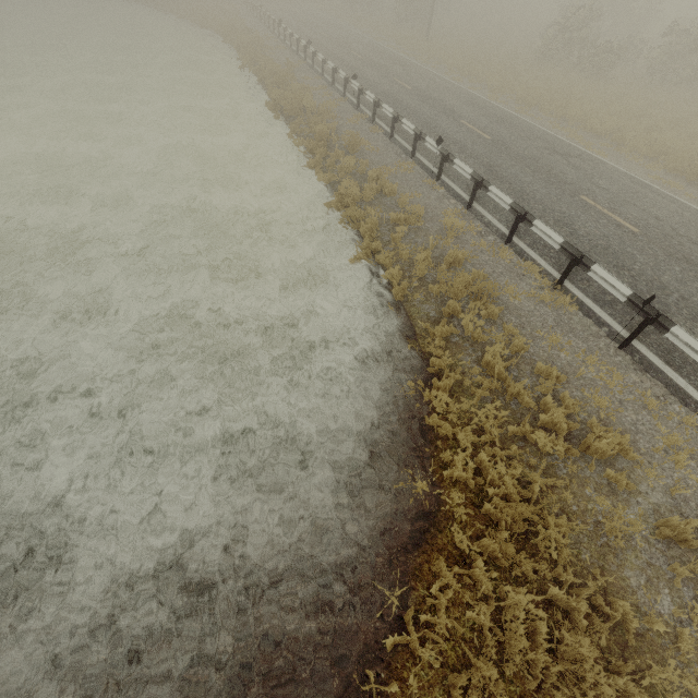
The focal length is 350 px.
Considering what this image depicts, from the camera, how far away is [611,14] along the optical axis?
107 feet

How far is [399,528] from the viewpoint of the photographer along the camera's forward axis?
515 cm

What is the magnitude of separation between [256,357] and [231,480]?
262cm

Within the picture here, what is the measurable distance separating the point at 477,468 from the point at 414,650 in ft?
8.66

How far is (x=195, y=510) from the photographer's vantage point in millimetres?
5305

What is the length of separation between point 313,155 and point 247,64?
15203 millimetres

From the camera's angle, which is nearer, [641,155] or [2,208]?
[2,208]

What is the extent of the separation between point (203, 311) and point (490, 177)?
10.5 meters

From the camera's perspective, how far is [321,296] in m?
8.75

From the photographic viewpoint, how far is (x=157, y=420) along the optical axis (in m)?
6.31

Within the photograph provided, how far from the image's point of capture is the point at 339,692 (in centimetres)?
400

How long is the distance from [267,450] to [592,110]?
73.9 ft

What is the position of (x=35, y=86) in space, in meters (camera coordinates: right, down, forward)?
(-17.31, -14.48, 19.27)

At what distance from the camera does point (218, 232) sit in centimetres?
1057

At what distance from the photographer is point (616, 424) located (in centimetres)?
620

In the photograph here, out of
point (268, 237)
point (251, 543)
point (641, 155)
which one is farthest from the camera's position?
point (641, 155)

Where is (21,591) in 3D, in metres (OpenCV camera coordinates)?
(-4.28, 3.17, 4.55)

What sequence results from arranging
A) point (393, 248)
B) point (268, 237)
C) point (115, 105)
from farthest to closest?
1. point (115, 105)
2. point (268, 237)
3. point (393, 248)

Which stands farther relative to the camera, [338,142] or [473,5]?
[473,5]

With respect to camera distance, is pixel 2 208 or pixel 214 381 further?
pixel 2 208

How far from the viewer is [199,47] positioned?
87.2 ft
